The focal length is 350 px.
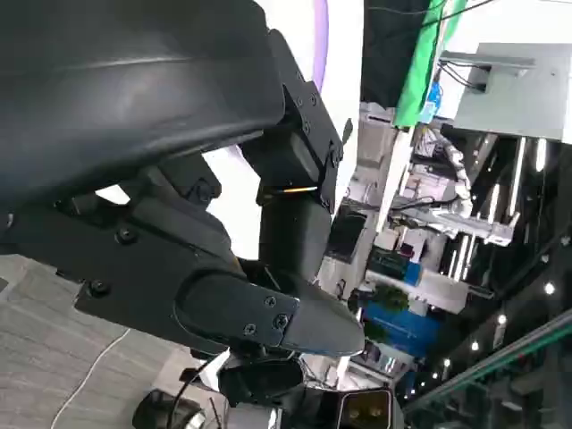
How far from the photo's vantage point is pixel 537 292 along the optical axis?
364.0 centimetres

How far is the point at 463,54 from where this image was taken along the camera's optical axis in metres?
1.42

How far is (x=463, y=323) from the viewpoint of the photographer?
4.83m

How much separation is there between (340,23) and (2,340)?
1168 mm

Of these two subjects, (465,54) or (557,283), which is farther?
(557,283)

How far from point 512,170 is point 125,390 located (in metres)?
5.26

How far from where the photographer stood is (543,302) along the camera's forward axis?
3.54 meters

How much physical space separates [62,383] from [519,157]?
5.37m

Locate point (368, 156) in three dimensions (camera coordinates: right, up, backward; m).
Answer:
(0.301, 0.229, -1.364)

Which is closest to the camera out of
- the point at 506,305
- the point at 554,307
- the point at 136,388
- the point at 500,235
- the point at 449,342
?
the point at 136,388

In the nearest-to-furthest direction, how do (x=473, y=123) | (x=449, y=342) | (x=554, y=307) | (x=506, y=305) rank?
(x=473, y=123) → (x=554, y=307) → (x=506, y=305) → (x=449, y=342)

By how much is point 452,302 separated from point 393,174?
4099 millimetres

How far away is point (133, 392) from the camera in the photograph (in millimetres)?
1574

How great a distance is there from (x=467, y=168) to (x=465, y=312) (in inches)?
119.40

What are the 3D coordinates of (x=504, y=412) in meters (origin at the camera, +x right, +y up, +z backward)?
(2.179, -2.017, -3.546)

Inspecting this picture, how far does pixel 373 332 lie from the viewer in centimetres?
515.1

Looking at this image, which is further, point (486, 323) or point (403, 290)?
point (403, 290)

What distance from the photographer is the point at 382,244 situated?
17.499 feet

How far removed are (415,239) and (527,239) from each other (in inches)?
55.88

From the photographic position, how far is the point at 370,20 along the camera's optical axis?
0.85 meters

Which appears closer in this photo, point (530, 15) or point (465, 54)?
point (465, 54)

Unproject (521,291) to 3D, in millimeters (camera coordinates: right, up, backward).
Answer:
(2557, -848, -3862)

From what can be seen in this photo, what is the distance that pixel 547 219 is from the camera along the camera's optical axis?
4.00 m
